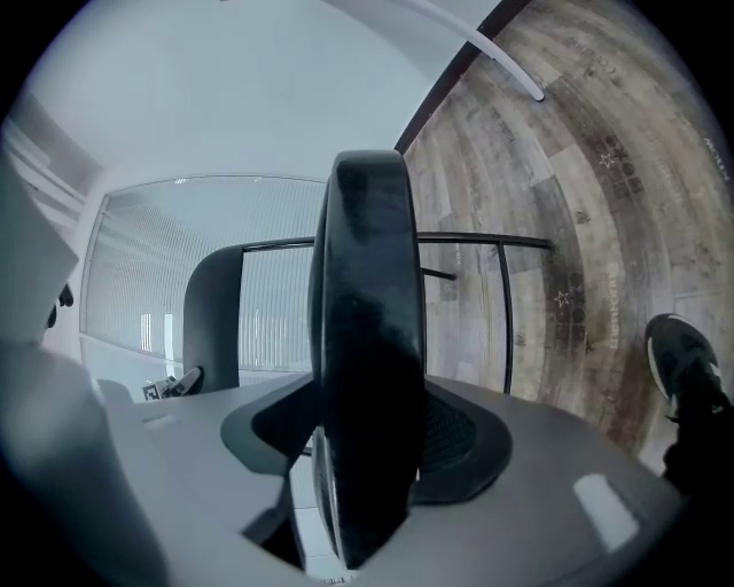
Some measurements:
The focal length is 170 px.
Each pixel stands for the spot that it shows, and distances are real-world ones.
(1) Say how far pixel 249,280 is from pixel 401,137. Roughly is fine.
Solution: 122 cm
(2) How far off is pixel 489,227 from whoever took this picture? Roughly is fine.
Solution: 46 cm
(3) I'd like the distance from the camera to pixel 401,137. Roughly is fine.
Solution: 86 cm
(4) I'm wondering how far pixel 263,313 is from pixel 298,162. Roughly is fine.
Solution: 90 cm
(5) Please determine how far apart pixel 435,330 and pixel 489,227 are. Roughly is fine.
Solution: 45 cm
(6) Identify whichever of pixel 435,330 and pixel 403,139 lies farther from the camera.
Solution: pixel 403,139
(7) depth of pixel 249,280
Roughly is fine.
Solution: 76 cm
